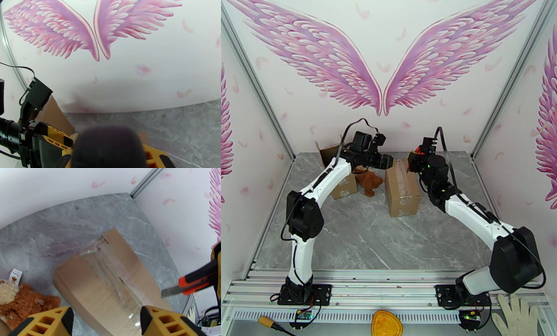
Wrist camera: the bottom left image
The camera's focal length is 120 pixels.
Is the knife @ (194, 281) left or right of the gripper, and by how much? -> Right 105 millimetres
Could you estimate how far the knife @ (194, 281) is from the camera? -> 108 millimetres
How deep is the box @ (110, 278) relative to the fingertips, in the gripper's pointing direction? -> 74 millimetres
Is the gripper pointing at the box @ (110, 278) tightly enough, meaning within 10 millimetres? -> No
